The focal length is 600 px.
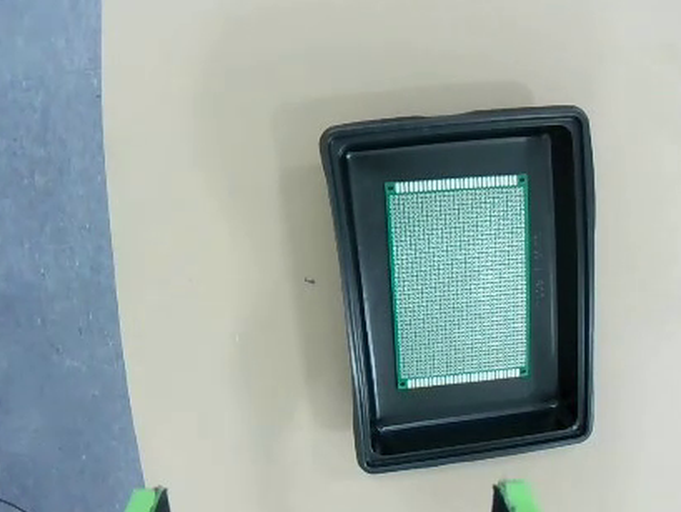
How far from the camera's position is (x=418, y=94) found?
0.311m

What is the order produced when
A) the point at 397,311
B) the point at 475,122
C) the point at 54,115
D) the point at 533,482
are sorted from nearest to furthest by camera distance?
the point at 475,122
the point at 397,311
the point at 533,482
the point at 54,115

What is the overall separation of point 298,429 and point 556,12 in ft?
0.936

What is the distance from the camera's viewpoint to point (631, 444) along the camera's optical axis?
1.165ft

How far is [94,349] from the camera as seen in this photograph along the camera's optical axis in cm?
124.1

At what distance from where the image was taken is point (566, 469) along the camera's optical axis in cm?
35.7

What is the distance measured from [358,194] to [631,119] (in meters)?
0.166

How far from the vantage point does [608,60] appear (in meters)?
0.308

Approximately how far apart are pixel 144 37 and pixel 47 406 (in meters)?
1.220

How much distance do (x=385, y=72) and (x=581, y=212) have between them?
126mm

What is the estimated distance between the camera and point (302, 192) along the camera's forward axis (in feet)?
1.053

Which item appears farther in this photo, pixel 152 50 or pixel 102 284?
pixel 102 284

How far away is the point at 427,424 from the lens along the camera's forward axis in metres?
0.345

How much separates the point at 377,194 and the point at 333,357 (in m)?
0.096

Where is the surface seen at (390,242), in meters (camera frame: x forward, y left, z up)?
(0.325, -0.027, 0.007)

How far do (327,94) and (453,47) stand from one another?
0.073 meters

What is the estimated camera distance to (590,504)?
1.193ft

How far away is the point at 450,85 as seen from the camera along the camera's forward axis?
0.311 meters

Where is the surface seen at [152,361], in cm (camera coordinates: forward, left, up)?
(33.8, 11.1, -6.1)

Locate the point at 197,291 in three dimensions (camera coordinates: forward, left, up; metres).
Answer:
(0.330, 0.081, -0.019)

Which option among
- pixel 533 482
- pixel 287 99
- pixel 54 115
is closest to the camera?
pixel 287 99

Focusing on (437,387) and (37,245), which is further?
(37,245)

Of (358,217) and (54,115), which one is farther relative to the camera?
(54,115)
